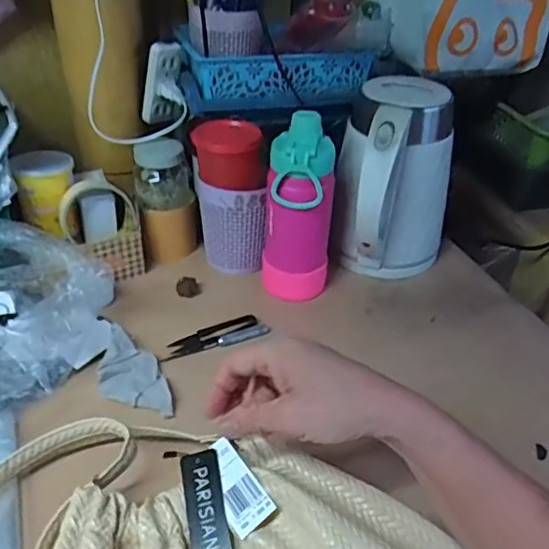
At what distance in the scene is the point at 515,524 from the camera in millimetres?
316

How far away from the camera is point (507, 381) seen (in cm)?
59.5

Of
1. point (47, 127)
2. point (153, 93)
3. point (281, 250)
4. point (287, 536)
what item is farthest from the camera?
point (47, 127)

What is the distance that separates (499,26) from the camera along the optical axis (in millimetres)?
745

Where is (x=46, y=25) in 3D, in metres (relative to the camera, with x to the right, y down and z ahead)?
(-0.289, -0.315, 0.723)

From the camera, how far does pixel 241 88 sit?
692 millimetres

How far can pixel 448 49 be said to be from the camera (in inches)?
28.87

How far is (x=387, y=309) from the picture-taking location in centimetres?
67.2

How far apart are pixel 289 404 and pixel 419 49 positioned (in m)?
0.560

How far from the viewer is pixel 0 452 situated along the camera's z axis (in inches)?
19.07

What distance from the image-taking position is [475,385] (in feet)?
1.976

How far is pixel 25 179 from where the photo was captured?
2.142ft

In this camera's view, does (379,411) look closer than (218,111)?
Yes

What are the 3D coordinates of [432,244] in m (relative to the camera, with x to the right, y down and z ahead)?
(0.205, -0.039, 0.735)

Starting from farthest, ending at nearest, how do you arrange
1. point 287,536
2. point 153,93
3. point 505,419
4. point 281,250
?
point 153,93
point 281,250
point 505,419
point 287,536

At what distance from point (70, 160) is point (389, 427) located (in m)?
0.515

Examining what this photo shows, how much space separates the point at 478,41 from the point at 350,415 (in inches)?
23.59

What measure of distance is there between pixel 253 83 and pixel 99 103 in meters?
0.194

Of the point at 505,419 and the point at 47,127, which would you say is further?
the point at 47,127

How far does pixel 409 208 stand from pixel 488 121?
332 millimetres

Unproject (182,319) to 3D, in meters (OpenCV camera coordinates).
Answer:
(-0.113, 0.055, 0.694)

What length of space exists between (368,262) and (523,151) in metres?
0.347

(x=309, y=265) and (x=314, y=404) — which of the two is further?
(x=309, y=265)
